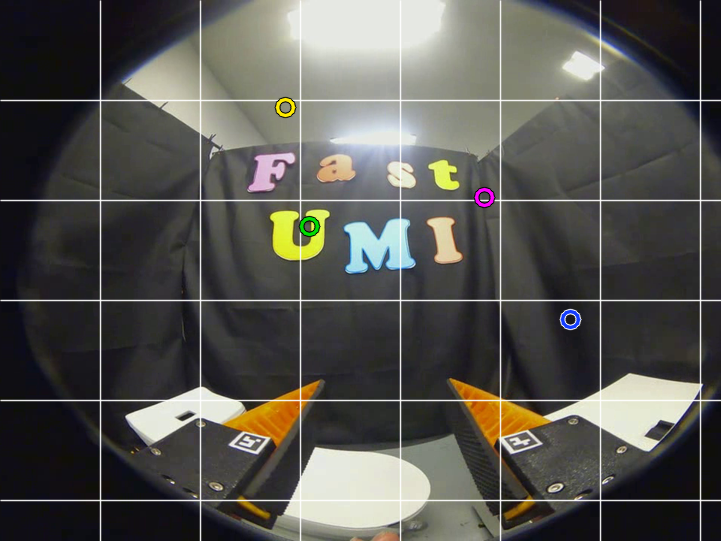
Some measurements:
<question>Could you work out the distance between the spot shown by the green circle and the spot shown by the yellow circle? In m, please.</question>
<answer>I'd say 2.60 m.</answer>
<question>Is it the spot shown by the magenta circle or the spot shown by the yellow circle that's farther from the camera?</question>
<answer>It's the spot shown by the yellow circle.</answer>
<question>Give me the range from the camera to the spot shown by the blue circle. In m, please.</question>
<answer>It's about 0.66 m away.</answer>
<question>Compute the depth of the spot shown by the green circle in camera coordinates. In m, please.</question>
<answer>Looks like 1.37 m.</answer>
